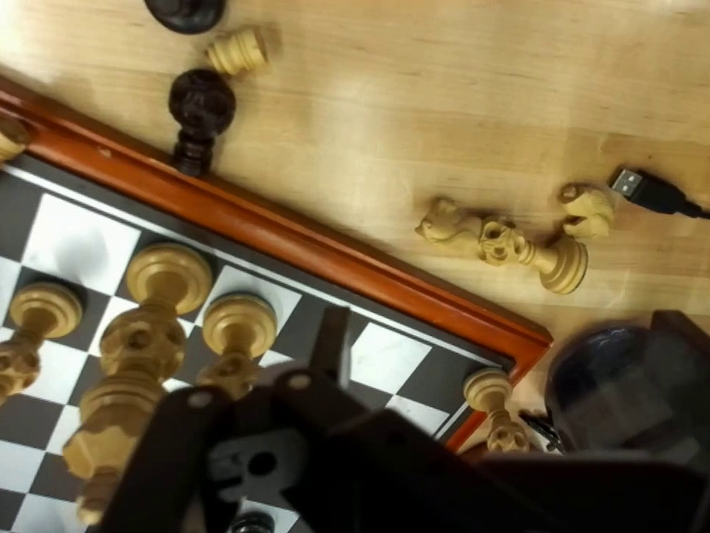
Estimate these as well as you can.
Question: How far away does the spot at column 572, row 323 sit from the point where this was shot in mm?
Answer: about 321 millimetres

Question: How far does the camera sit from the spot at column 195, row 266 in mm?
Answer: about 249 millimetres

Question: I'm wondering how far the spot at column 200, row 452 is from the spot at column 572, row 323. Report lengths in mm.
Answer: about 278 millimetres

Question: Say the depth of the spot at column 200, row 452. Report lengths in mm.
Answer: about 94 millimetres

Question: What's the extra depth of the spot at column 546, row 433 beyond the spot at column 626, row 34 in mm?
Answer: about 127 millimetres

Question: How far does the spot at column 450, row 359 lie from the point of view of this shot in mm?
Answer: about 301 millimetres

